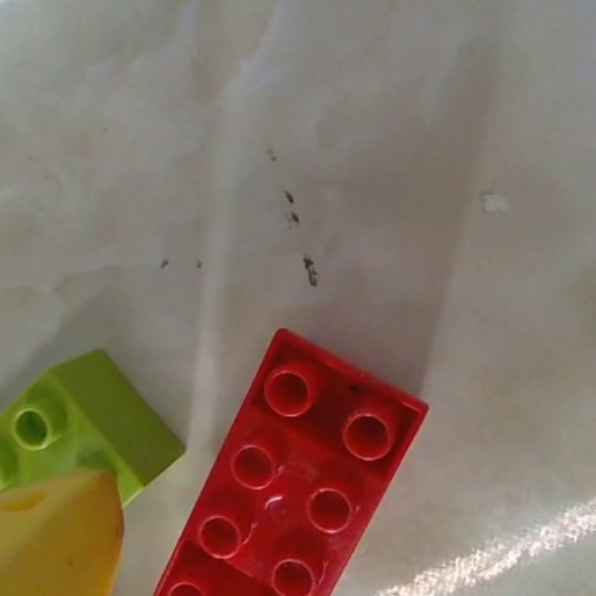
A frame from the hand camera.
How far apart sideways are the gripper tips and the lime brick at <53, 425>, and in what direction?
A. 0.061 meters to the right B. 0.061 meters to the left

B. 0.061 meters to the left

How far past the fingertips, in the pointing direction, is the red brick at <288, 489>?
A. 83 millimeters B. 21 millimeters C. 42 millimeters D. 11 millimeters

B. 21 millimeters

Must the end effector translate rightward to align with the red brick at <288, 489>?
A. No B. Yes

A. No

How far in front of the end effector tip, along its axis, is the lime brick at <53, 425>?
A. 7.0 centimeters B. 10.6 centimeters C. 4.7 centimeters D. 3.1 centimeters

D. 3.1 centimeters

